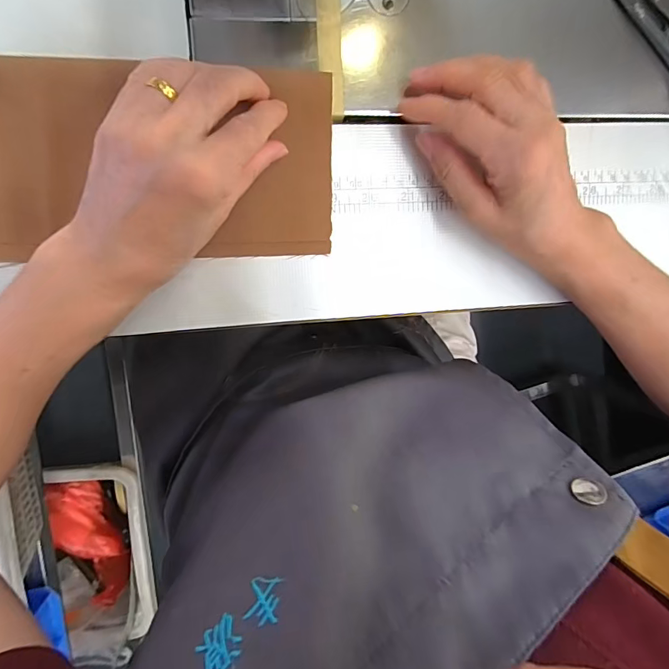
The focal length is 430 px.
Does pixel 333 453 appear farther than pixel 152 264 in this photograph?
Yes

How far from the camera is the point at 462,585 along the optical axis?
18.9 cm

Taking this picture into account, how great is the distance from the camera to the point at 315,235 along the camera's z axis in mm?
263

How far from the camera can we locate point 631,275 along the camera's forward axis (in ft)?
0.835

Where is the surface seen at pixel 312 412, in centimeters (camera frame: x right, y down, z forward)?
(-1.2, 4.2, 24.0)

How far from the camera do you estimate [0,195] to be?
0.232 m

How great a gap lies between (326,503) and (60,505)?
2.771 feet

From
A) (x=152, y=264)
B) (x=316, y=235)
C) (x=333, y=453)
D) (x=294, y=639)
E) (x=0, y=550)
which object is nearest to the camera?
(x=294, y=639)

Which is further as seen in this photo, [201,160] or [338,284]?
[338,284]

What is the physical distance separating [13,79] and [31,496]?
1.431 feet

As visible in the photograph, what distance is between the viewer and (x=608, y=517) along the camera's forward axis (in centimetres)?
19.9

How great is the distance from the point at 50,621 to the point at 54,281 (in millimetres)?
514

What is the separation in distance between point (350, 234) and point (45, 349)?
0.573 ft

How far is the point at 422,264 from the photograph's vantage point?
0.922ft

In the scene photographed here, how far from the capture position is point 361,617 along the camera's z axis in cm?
17.9

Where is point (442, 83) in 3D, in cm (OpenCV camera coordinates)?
(6.1, -14.2, 23.3)

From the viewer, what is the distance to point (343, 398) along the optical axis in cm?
24.8

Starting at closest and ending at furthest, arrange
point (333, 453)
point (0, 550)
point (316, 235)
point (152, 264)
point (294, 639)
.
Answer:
point (294, 639) → point (152, 264) → point (333, 453) → point (316, 235) → point (0, 550)

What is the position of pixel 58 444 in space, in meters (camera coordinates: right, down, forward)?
(-0.609, 0.241, 0.958)

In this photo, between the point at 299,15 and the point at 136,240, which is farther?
the point at 299,15

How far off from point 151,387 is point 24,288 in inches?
10.16

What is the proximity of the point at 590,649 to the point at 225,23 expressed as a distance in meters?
0.348

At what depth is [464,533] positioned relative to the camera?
0.205 meters
